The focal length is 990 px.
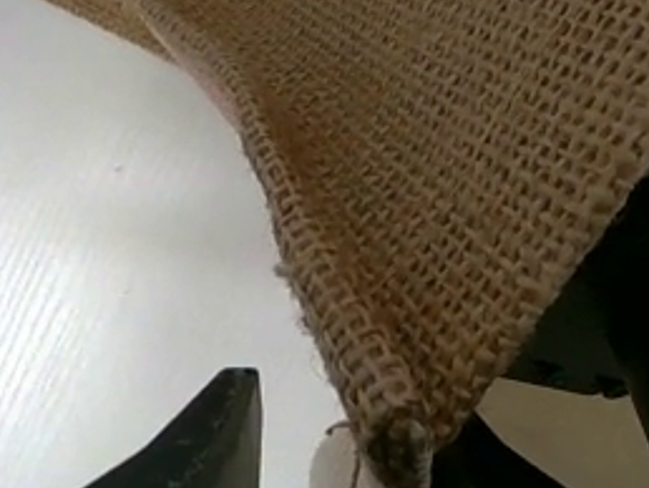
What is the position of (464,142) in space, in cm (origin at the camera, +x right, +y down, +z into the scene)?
(1.6, -1.2, 11.6)

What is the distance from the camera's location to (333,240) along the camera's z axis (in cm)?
11.7

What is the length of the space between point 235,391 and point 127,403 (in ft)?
0.779

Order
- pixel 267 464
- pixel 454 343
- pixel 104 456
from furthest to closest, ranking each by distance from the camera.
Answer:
pixel 267 464
pixel 104 456
pixel 454 343

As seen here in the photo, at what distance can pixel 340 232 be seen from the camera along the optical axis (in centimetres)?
12.0

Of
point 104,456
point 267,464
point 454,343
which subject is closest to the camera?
point 454,343

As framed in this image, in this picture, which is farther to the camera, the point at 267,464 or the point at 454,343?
the point at 267,464

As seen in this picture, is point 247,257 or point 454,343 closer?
point 454,343

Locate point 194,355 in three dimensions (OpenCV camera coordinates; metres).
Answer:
(-0.048, 0.042, 0.366)

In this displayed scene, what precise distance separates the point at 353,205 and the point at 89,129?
0.215m

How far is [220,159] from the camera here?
1.135ft

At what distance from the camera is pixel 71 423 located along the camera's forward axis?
35.0 cm

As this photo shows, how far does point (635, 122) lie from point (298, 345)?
0.297 m

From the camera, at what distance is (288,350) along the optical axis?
386mm

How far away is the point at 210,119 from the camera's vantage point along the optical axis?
1.113ft

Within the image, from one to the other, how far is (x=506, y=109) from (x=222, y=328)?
267 millimetres

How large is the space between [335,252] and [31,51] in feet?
0.715

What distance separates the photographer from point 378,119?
5.04 inches

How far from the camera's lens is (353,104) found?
0.436 feet

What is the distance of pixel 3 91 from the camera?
302mm

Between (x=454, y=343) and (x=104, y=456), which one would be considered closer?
(x=454, y=343)

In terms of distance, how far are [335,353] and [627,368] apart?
0.054 m

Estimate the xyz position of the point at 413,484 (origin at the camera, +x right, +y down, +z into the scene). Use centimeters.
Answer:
(1.0, 2.6, 10.5)
